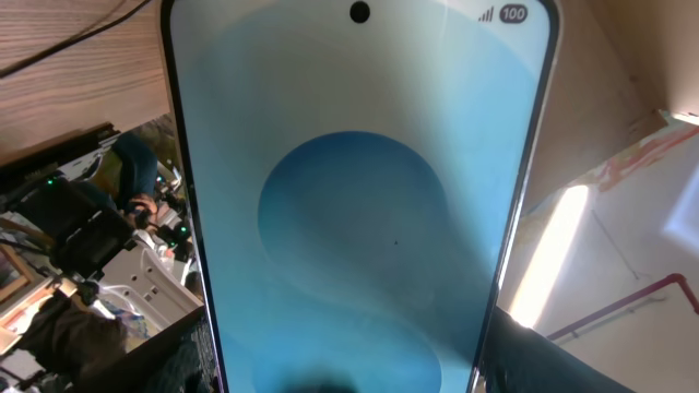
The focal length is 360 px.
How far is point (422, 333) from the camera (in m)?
0.093
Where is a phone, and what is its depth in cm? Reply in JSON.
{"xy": [357, 104], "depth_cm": 7.1}
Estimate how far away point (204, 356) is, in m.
0.086
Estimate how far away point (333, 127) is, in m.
0.073
